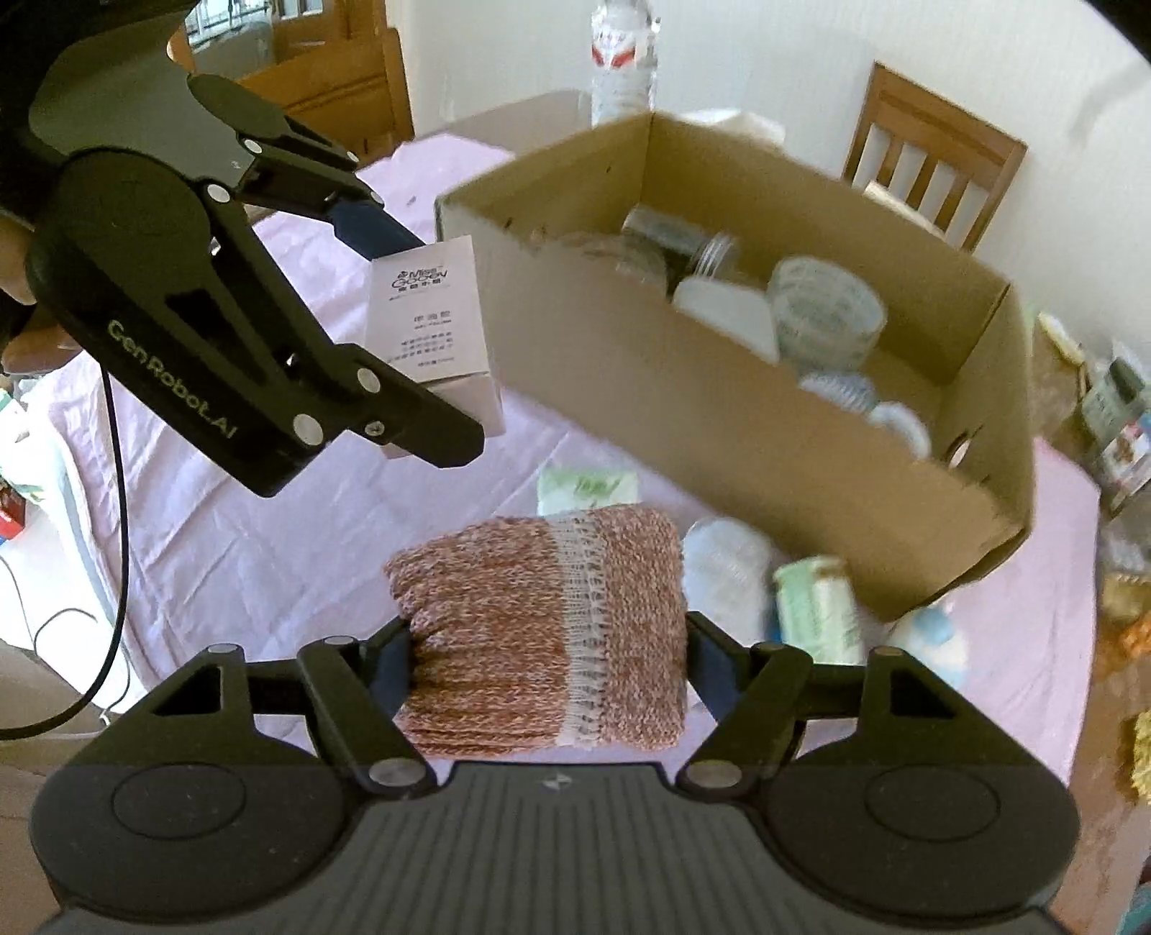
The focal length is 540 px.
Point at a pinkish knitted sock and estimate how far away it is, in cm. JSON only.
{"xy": [549, 631], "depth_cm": 11.4}
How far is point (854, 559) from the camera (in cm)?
23.6
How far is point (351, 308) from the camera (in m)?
0.35
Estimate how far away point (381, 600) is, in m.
0.25
